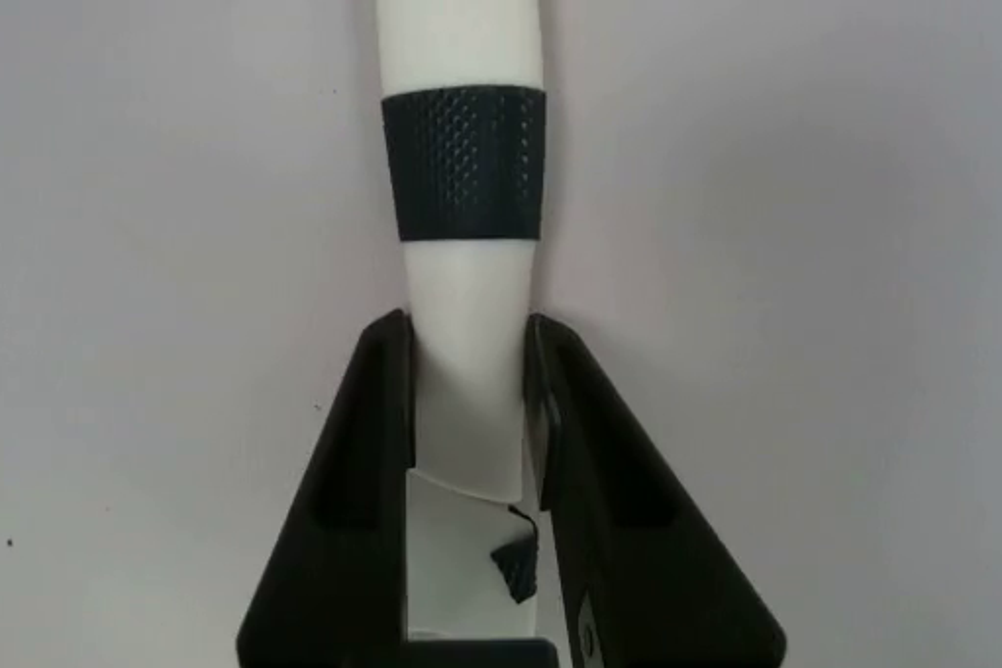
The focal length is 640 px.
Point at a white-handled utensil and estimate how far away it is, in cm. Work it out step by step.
Position in the image: (463, 196)
Opposite edges: (405, 253), (536, 245)
Apparent span = sqrt((536 - 405)^2 + (253 - 245)^2) = 131 px
Real span ≈ 2.4 cm
Distance = focal length * real span / apparent span = 640 * 2.4 / 131 = 11.7 cm
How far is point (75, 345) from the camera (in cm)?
13.3
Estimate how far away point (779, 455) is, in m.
0.135
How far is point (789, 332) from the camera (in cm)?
13.0
